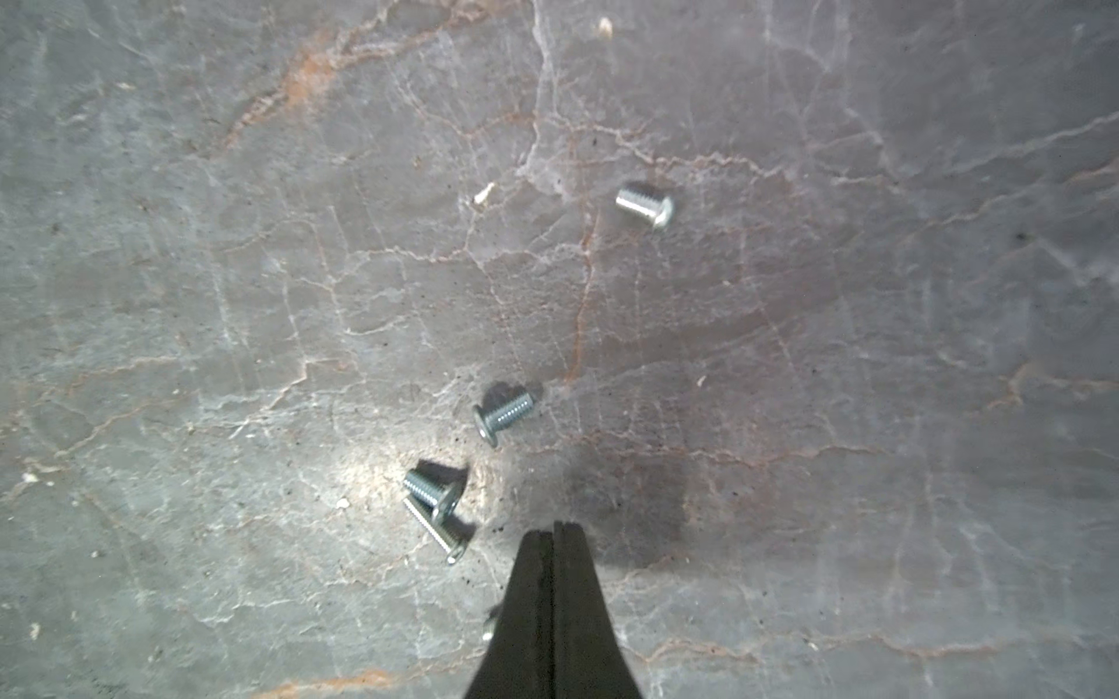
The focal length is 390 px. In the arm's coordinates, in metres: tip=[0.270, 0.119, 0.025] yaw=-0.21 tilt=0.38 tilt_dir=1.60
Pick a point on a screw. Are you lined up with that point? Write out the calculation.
Screw: at (491, 420)
Spot straight below the gripper: (559, 519)
Gap right in the picture ≈ -0.018 m
Gap up in the picture ≈ 0.029 m
Picture right, in the arm's axes = (cos(yaw), sin(yaw)) = (cos(-0.21), sin(-0.21)) = (0.978, -0.208)
Picture up, in the arm's axes = (-sin(yaw), cos(yaw)) = (0.208, 0.978)
Move = gap right × picture right + gap up × picture up = -0.018 × (0.978, -0.208) + 0.029 × (0.208, 0.978) = (-0.012, 0.032) m
New position = tip + move = (0.270, 0.119) + (-0.012, 0.032) = (0.258, 0.151) m
Distance to move = √((-0.012)² + 0.032²) = 0.034 m
Lined up (within 0.02 m)? 0.034 ≥ 0.02, so no
